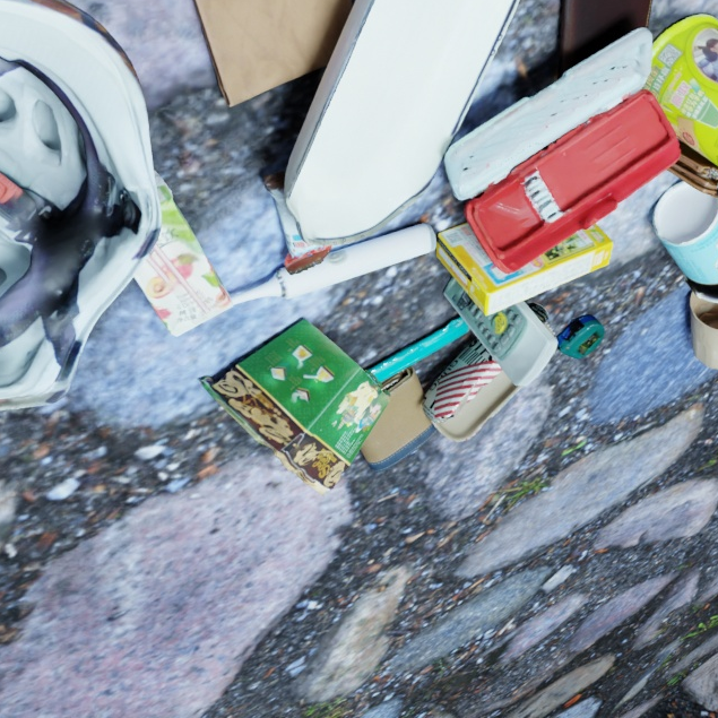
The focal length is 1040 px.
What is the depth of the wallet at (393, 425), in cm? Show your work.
Opposite edges: (411, 368), (372, 468)
Actual size: about 11.1 cm
Apparent size = sqrt((411 - 372)^2 + (468 - 368)^2) = 107 px
Distance from the camera = focal length * actual size / apparent size = 1040 * 11.1 / 107 = 107.9 cm
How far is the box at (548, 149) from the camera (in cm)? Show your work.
Opposite edges: (465, 219), (656, 99)
Actual size: about 18.9 cm
Apparent size = sqrt((656 - 465)^2 + (219 - 99)^2) = 226 px
Distance from the camera = focal length * actual size / apparent size = 1040 * 18.9 / 226 = 87.0 cm
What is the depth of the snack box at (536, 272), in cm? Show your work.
Opposite edges: (435, 251), (611, 253)
Actual size: about 16.0 cm
Apparent size = sqrt((611 - 435)^2 + (253 - 251)^2) = 176 px
Distance from the camera = focal length * actual size / apparent size = 1040 * 16.0 / 176 = 94.5 cm
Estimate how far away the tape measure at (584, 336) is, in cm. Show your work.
Opposite edges: (563, 354), (598, 320)
Actual size: about 5.6 cm
Apparent size = sqrt((598 - 563)^2 + (354 - 320)^2) = 49 px
Distance from the camera = focal length * actual size / apparent size = 1040 * 5.6 / 49 = 118.9 cm
